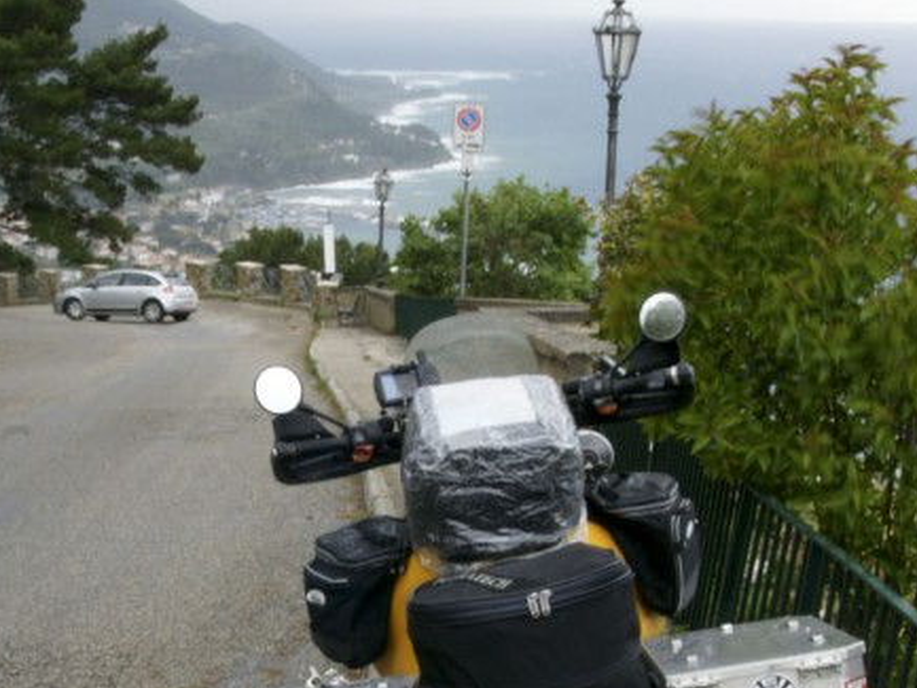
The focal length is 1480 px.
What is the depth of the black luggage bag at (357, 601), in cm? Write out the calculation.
Opposite edges: (383, 515), (345, 668)
Actual size ≈ 39.4 cm
Apparent size = √((383 - 345)² + (668 - 515)²) = 158 px
Distance = focal length · actual size / apparent size = 1480 · 39.4 / 158 = 369.1 cm
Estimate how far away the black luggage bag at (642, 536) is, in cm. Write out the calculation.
Opposite edges: (602, 476), (684, 609)
Actual size ≈ 39.1 cm
Apparent size = √((684 - 602)² + (609 - 476)²) = 156 px
Distance = focal length · actual size / apparent size = 1480 · 39.1 / 156 = 370.9 cm
